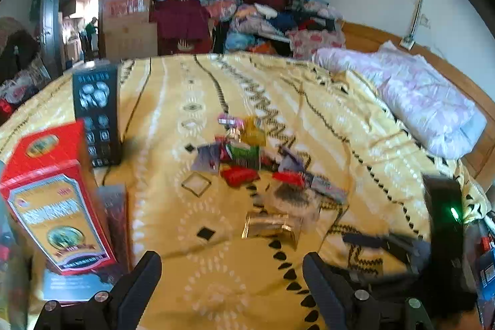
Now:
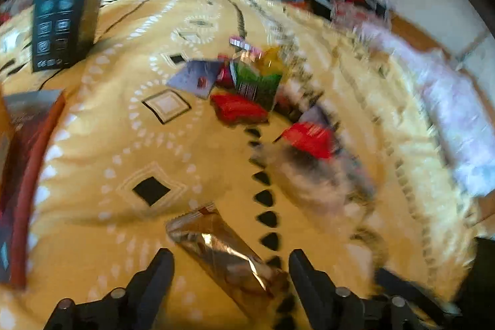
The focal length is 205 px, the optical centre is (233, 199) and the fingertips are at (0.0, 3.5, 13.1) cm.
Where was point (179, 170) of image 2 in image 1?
[217, 220]
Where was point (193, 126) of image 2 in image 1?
[216, 193]
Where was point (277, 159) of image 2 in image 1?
[270, 199]
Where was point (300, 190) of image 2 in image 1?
[286, 213]
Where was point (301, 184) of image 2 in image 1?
[286, 209]
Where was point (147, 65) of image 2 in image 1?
[173, 158]
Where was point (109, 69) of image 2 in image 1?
[150, 165]
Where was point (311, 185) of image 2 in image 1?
[293, 207]
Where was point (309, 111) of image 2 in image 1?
[284, 160]
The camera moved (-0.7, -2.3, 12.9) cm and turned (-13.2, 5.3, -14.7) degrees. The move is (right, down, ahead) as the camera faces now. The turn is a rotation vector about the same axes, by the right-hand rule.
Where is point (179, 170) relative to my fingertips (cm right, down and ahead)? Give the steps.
Match in image 1: (217, 220)
Lens distortion: small
Without the rotation = (217, 220) rotated by (13.2, -5.3, 14.7) degrees = (199, 166)
Disparity in x = 199 - 179 = 20 px
Pixels from centre = 199 - 233 = -34 px
Depth = (focal length * move right - pixels from centre * move ahead) / disparity = (205 * (-0.7) - (-34) * 12.9) / 20 = (-143.5 - (-438.6)) / 20 = 295.1 / 20 = 14.8 cm
Right of the camera = (x - centre x) * depth / focal length = (179 - 233) * 14.8 / 205 = -3.9 cm
Down from the camera = (y - centre y) * depth / focal length = (170 - 199) * 14.8 / 205 = -2.1 cm
From the fingertips = (right, down, depth) - fingertips = (-3.9, -2.1, 14.8) - (0.0, 3.5, 13.1) = (-3.9, -5.6, 1.7) cm
If I closed now, would that point be between the fingertips? no
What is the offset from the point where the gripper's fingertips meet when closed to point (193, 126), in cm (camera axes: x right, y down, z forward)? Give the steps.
Match in image 1: (216, 193)
Lens distortion: too large to triangulate
Depth by eye: about 17.2 cm
Right of the camera: about -3.6 cm
Down from the camera: about -6.5 cm
From the fingertips = (right, down, depth) - fingertips = (-3.6, -6.5, 17.2) - (0.0, 3.5, 13.1) = (-3.6, -10.0, 4.1) cm
If I closed now, would that point be between the fingertips? no
